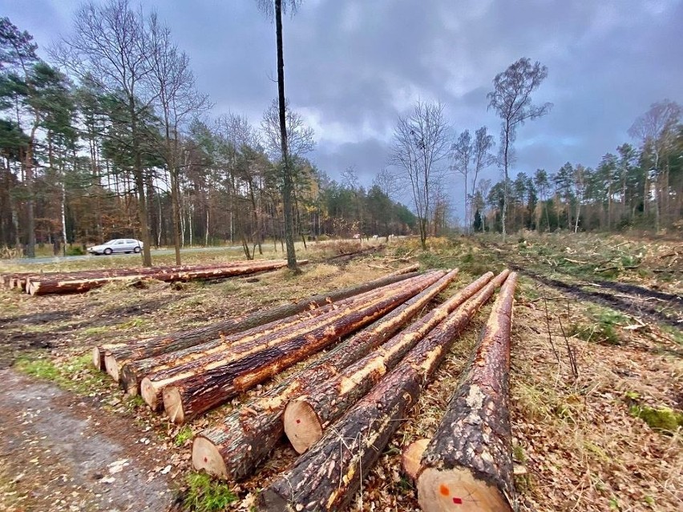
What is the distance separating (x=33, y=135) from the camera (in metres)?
18.1

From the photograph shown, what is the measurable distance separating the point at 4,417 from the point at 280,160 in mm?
16101

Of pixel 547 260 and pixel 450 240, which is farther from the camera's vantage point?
pixel 450 240

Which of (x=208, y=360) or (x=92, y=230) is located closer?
(x=208, y=360)

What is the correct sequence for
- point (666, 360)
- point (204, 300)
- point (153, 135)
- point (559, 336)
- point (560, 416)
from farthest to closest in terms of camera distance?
point (153, 135) → point (204, 300) → point (559, 336) → point (666, 360) → point (560, 416)

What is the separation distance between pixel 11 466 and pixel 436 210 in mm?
29076

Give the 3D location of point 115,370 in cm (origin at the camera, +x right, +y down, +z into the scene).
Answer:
(-266, 135, 321)

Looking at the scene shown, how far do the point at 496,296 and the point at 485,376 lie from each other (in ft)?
16.3

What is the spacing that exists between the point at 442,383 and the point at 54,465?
362 cm

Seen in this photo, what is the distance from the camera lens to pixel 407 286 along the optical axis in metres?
7.11

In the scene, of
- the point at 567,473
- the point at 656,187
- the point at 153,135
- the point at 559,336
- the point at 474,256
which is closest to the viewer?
the point at 567,473

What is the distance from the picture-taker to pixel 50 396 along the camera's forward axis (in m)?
2.98

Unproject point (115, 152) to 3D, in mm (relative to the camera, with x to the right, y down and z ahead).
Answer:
(-9901, -4521, 11945)

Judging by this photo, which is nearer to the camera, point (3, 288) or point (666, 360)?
point (666, 360)

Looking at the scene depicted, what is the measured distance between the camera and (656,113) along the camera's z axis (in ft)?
72.4

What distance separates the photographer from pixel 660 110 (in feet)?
71.5

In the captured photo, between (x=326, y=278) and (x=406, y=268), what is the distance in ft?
11.3

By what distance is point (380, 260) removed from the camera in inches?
583

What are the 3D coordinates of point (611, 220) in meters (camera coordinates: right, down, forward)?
(34.40, -4.50, 34.84)

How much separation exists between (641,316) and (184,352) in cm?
836

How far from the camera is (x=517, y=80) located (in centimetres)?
2009

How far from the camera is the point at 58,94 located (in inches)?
558

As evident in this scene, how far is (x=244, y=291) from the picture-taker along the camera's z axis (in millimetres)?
8078
